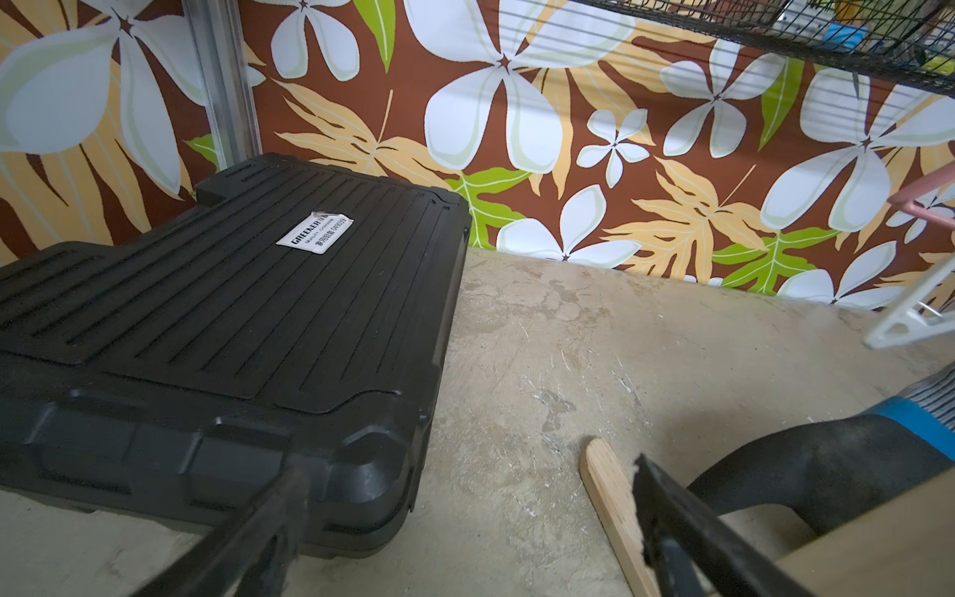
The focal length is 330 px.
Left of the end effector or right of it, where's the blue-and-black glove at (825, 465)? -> right
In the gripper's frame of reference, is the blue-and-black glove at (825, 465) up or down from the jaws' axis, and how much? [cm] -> 7.6 centimetres down
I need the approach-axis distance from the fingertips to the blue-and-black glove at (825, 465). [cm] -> 6.2 centimetres
